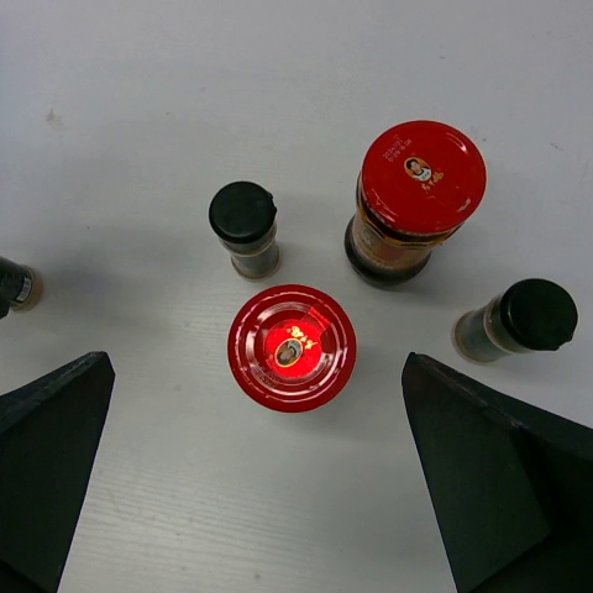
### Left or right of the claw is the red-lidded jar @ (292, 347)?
right

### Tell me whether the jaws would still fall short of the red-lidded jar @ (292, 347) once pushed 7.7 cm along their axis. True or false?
false

